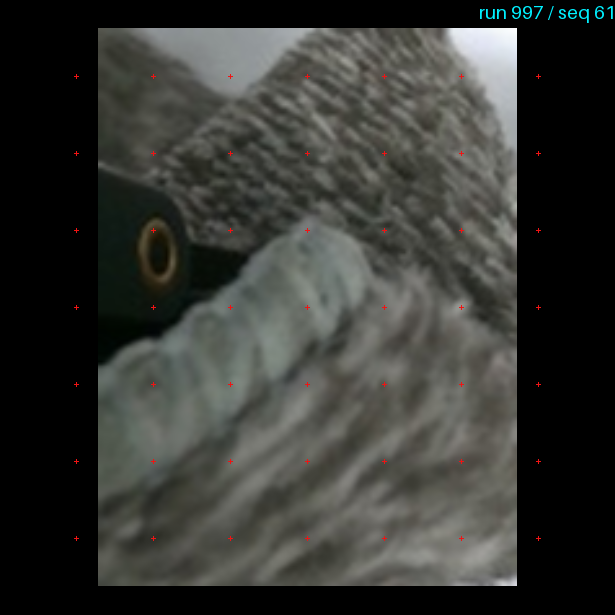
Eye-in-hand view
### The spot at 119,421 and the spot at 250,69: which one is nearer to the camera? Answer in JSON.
{"estimate": "spot at 119,421"}

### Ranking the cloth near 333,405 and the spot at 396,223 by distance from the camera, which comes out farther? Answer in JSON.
{"estimate": "spot at 396,223"}

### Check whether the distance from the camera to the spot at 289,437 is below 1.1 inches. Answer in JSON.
{"estimate": false}

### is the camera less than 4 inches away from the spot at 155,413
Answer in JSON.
{"estimate": true}

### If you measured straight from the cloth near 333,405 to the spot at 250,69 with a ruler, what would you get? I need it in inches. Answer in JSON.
{"estimate_in": 5.4}

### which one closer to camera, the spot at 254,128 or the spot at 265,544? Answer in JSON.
{"estimate": "spot at 265,544"}

